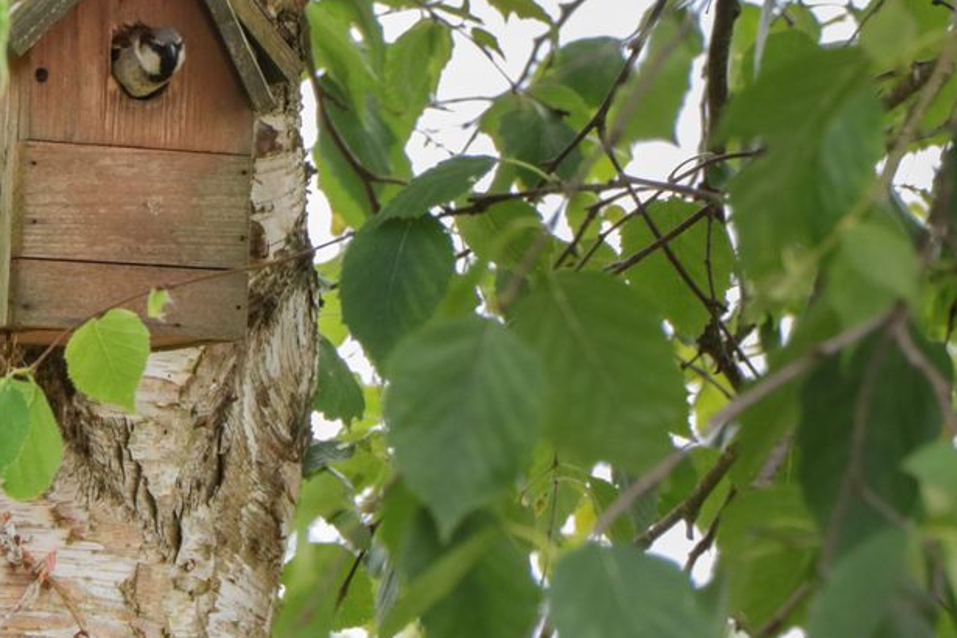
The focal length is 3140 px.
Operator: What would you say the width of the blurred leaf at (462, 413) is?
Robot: 4.8 cm
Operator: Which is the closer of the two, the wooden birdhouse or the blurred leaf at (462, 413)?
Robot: the blurred leaf
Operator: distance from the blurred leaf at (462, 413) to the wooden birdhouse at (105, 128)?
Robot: 42.0 cm
